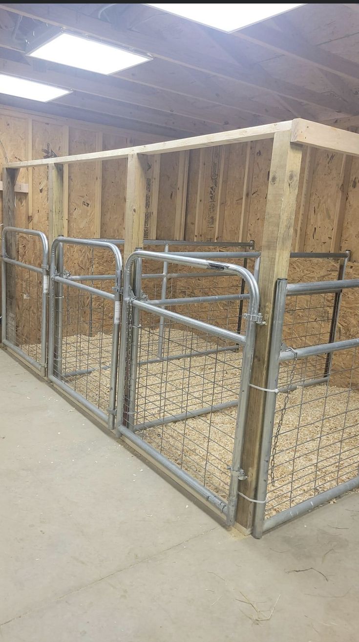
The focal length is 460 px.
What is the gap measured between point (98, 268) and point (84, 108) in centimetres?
174

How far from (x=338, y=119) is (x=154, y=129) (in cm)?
208

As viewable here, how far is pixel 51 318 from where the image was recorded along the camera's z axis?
362 cm

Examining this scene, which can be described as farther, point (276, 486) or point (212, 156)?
point (212, 156)

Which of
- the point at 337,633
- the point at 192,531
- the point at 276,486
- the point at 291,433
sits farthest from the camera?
the point at 291,433

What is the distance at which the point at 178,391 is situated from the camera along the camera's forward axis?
3.80 metres

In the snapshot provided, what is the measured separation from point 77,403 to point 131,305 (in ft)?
3.44

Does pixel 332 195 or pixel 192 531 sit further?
pixel 332 195

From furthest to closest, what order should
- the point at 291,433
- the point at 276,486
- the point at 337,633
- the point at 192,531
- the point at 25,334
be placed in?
the point at 25,334, the point at 291,433, the point at 276,486, the point at 192,531, the point at 337,633

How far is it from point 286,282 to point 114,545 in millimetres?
1358

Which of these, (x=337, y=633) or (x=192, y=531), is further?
(x=192, y=531)

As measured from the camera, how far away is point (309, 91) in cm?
361

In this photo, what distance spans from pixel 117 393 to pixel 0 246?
8.23 feet

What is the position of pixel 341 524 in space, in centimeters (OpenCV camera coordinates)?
(80, 101, 226)

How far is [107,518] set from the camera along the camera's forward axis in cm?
217

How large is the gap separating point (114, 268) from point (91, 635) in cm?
428

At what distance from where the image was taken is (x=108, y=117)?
4.84 m

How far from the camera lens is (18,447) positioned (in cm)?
274

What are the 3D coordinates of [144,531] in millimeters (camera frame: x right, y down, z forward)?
(-159, 969, 2102)

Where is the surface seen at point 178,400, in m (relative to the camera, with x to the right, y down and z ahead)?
(-0.01, 0.63, 3.64)

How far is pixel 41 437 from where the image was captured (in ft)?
9.48

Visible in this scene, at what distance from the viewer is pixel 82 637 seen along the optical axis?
1531 millimetres

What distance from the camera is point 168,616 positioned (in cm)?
164
